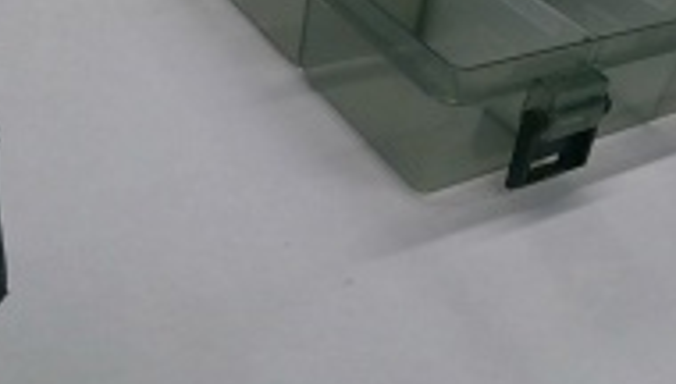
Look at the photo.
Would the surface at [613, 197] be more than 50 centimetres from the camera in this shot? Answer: No
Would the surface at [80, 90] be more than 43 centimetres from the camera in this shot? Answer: No
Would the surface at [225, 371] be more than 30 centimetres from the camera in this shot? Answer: No
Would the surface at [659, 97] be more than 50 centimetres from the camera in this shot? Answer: No
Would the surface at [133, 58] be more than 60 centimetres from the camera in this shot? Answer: No
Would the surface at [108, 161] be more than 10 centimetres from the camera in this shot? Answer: Yes
